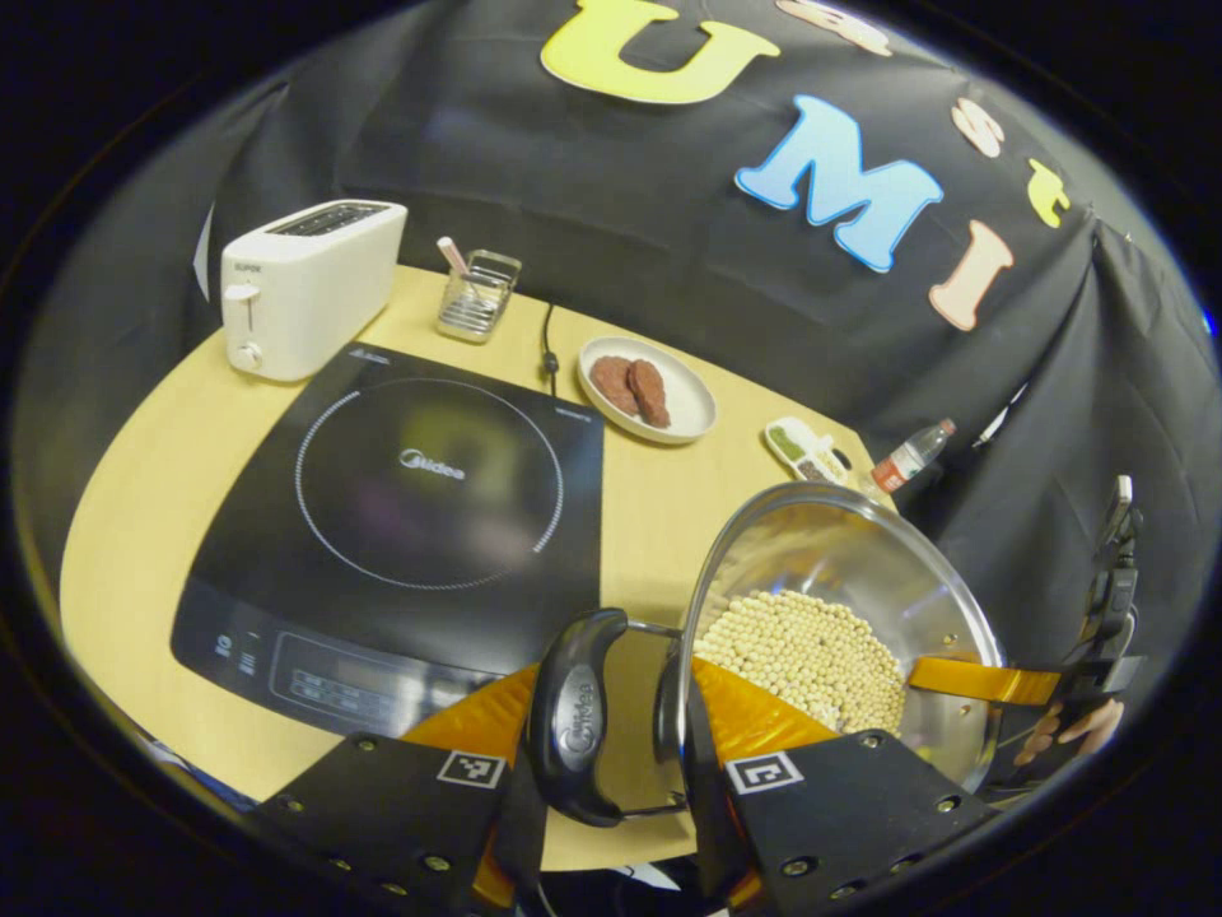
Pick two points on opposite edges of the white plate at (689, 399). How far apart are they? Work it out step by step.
True size ≈ 21.5 cm
Edge pixels: (579, 358), (714, 425)
Apparent size = √((714 − 579)² + (425 − 358)²) = 151 px
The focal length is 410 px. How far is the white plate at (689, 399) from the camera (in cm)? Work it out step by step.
Depth = focal length × true size / apparent size = 410 × 21.5 / 151 = 58.4 cm
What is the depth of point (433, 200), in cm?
47.4
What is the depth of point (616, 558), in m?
0.364
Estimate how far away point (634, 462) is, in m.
0.465
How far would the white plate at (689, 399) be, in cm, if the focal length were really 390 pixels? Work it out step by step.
Depth = focal length × true size / apparent size = 390 × 21.5 / 151 = 55.5 cm
